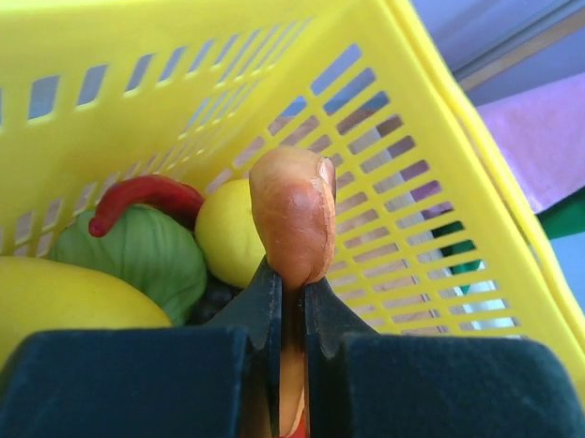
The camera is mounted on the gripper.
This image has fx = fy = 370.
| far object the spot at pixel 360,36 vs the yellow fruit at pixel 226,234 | the yellow fruit at pixel 226,234 |
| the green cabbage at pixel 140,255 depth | 8 inches |
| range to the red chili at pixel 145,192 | 9 inches |
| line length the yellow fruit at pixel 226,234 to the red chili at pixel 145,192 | 2 inches |
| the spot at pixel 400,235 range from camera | 10 inches |
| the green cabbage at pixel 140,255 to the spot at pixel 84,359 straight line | 7 inches |
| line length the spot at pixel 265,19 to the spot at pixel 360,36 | 3 inches |
